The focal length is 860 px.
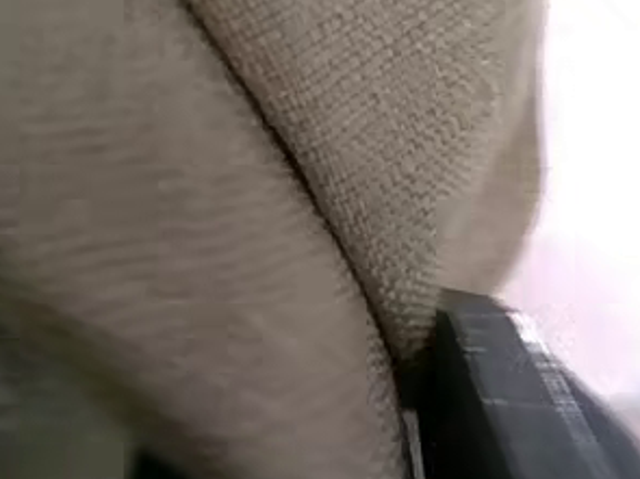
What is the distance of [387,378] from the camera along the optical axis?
7.7 cm

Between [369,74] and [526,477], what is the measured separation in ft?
0.12

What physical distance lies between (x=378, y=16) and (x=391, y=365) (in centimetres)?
3.1

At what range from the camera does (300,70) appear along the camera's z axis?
7.0cm

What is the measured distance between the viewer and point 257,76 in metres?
0.07

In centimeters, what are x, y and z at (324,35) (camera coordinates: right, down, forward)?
(0.0, -1.7, 7.2)

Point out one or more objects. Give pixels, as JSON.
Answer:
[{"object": "cap", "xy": [148, 118]}]

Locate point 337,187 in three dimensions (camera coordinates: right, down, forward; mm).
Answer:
(1, -4, 74)

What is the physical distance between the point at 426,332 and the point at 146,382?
31mm

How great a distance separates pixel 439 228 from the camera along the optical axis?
8.2 cm

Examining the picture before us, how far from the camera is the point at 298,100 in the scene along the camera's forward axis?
0.07 metres

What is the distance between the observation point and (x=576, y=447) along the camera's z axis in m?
0.07

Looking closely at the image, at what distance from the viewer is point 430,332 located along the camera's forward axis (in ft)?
0.27

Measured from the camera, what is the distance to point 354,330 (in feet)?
0.24
